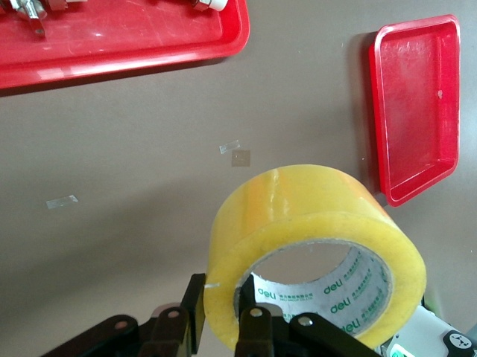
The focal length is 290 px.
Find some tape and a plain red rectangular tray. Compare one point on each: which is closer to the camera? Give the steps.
Tape: at (300, 204), depth ≈ 12.6 cm
Plain red rectangular tray: at (414, 55), depth ≈ 59.0 cm
Comparison: 12.6 < 59.0
Closer to the camera: tape
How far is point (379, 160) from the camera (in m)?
0.574
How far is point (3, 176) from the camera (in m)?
0.288
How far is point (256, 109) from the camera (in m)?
0.421
